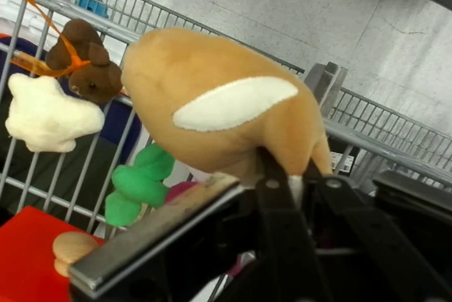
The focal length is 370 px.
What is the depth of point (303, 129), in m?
0.146
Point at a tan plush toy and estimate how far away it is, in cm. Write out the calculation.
Position in the image: (210, 81)
Edges: (121, 77), (326, 138)
Span in pixels = √((326 - 121)² + (138 - 77)²) = 214 px
Physical span ≈ 9.4 cm
Depth = focal length · physical span / span in pixels = 370 · 9.4 / 214 = 16.3 cm
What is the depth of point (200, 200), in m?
0.116
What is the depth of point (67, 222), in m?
0.310
